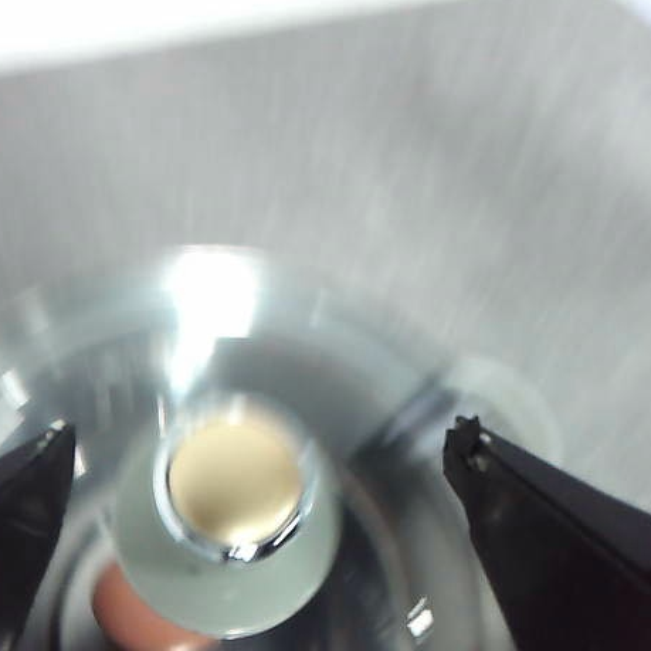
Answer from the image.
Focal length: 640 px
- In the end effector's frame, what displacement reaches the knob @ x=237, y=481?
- left 0.3 in / down 1.5 in / forward 1.5 in
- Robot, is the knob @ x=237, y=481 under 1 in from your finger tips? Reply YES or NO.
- NO
